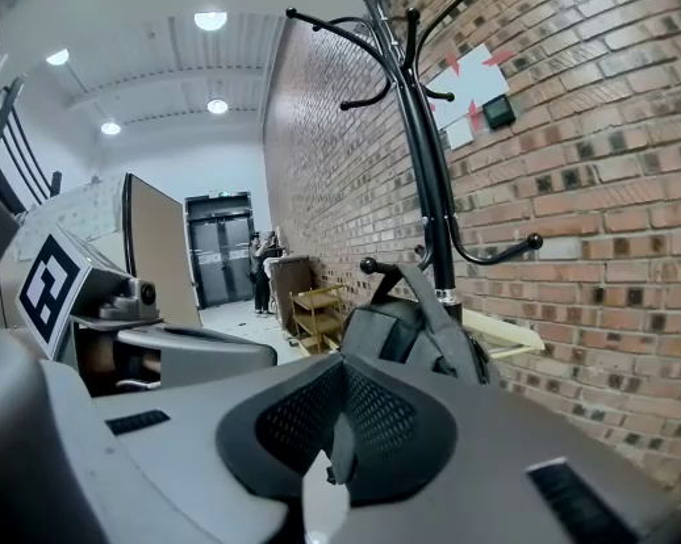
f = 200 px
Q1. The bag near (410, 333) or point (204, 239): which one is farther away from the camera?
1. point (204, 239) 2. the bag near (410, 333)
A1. 1

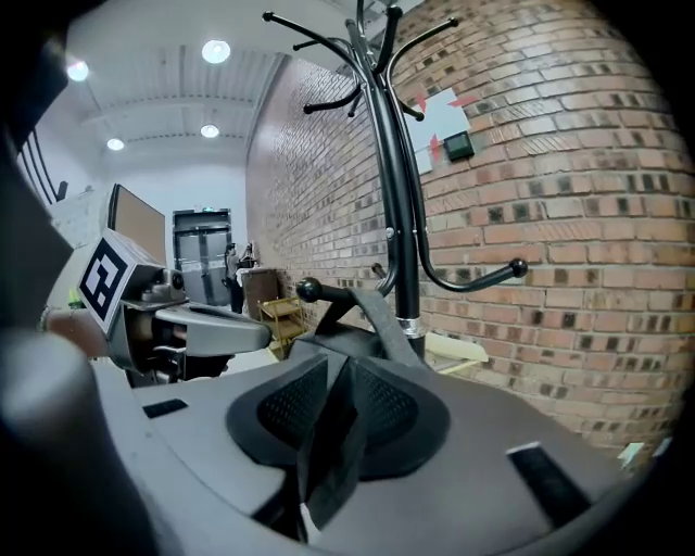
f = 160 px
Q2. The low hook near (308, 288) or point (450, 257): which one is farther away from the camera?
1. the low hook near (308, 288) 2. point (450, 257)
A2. 2

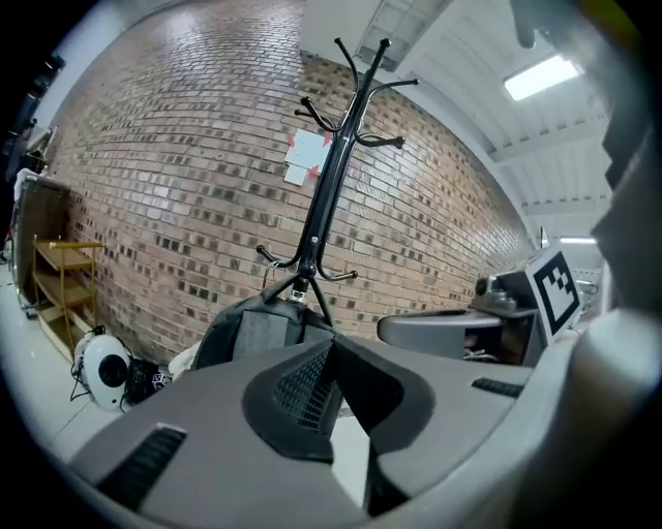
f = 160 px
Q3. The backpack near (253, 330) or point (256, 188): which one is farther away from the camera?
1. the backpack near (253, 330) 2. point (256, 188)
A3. 2

